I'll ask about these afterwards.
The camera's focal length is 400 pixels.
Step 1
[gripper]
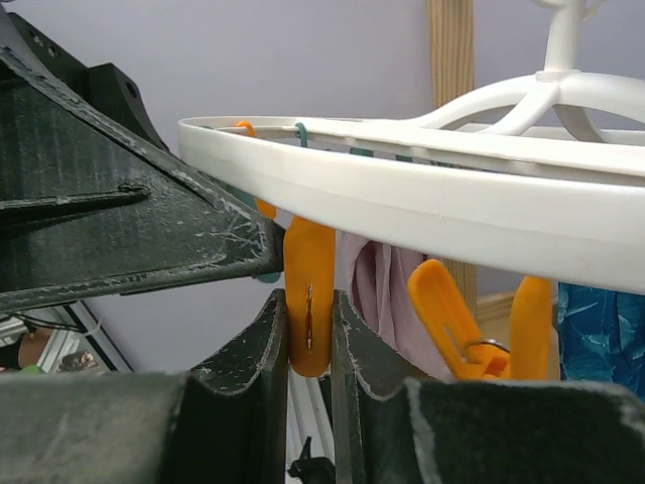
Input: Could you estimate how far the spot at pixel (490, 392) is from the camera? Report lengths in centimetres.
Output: 3.4 cm
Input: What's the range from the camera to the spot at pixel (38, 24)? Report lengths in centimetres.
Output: 41.0 cm
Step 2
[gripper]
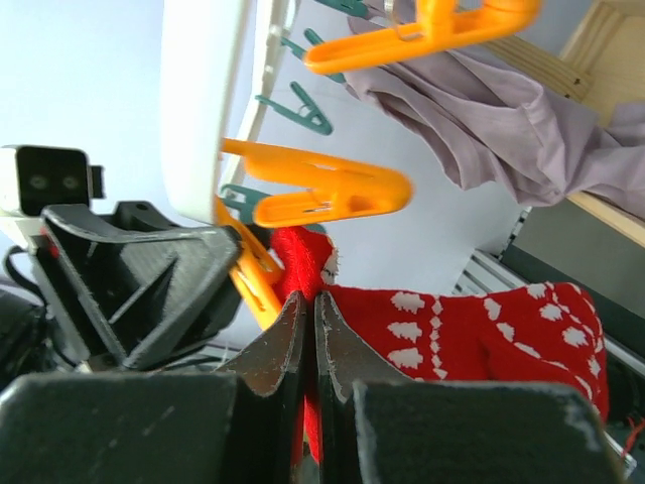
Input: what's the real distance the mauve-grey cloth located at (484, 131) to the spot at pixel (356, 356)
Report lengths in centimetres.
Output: 39.7 cm
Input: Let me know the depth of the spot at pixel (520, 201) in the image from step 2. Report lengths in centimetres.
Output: 47.7 cm
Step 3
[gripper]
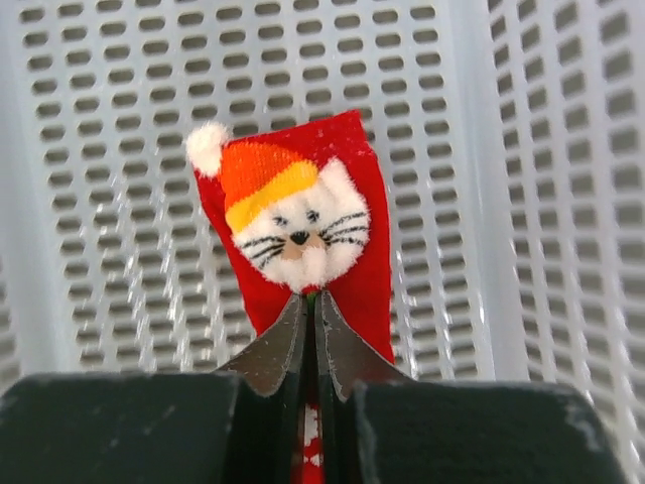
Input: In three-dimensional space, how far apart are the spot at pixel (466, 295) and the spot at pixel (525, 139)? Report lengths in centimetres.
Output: 6.6 cm
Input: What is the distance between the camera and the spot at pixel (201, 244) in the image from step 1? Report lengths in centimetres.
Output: 9.9 cm
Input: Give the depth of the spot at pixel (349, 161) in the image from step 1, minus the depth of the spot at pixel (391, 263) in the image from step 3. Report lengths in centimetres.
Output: -8.0 cm
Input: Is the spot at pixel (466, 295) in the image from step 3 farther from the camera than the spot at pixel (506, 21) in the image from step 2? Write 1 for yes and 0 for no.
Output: 1
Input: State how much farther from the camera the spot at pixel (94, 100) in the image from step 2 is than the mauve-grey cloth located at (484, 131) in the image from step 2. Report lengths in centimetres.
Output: 8.3 cm
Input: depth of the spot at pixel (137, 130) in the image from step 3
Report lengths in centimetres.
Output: 15.7 cm
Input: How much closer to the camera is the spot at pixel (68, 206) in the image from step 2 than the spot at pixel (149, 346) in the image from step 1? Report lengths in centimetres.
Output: 41.5 cm
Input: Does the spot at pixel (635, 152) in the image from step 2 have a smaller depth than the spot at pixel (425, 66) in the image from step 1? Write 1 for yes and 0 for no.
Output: 1
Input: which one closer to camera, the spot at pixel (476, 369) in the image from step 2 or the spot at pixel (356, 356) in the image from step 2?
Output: the spot at pixel (356, 356) in the image from step 2
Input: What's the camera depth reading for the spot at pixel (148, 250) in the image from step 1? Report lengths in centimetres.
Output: 9.7 cm
